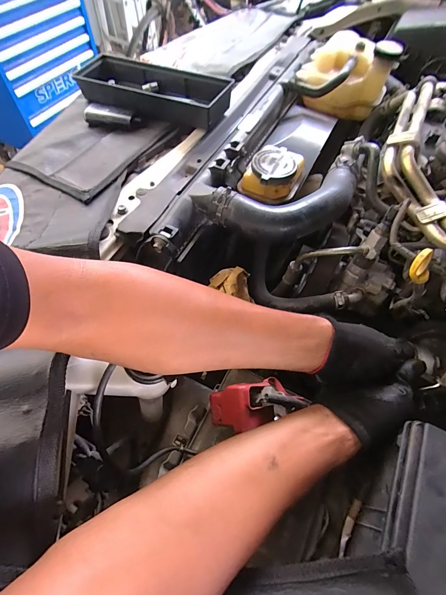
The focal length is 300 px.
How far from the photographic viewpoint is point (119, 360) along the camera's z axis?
26.0cm

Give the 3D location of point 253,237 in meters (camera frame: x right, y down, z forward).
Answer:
(0.047, -0.092, 0.467)

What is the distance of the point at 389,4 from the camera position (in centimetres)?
80.1

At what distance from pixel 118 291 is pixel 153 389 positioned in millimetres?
122

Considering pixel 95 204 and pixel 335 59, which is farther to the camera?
pixel 335 59

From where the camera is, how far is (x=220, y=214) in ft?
1.34

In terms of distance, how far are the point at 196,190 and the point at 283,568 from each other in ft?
1.39

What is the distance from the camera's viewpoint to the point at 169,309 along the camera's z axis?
255 mm

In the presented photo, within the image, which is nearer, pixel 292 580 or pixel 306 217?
pixel 292 580

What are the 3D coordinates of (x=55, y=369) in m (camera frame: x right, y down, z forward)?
(-0.146, 0.062, 0.265)

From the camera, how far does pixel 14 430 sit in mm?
243

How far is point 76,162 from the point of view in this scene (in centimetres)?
47.8

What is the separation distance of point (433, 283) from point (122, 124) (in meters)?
0.54

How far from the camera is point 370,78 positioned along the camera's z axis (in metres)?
0.58

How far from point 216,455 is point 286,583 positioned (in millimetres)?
114

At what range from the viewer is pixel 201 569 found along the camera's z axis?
0.21 m

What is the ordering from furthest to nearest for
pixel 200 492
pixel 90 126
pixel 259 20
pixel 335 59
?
pixel 259 20 → pixel 335 59 → pixel 90 126 → pixel 200 492

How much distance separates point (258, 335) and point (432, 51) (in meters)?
0.81

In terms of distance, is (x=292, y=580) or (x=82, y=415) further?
(x=82, y=415)

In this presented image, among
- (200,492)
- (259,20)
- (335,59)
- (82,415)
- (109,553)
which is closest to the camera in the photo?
(109,553)

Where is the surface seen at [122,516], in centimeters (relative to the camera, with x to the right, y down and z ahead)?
(-7.4, 16.1, 22.4)

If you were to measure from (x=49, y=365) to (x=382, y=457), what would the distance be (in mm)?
358

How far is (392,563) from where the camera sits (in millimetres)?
241
